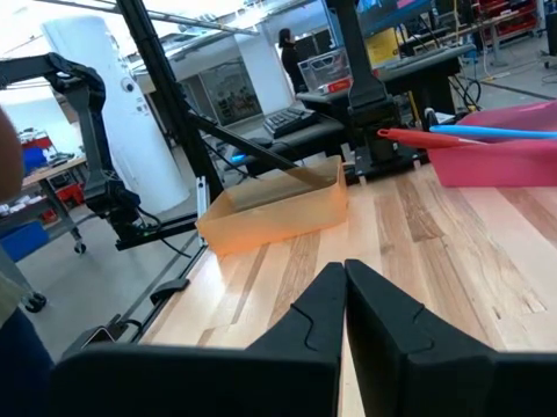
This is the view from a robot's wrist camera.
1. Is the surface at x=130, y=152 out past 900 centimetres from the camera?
no
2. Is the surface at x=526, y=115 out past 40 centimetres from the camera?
yes
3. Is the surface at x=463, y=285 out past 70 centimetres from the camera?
no
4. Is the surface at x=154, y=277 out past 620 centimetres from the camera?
no
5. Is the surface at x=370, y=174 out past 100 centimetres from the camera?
no
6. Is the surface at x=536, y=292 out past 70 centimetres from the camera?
no
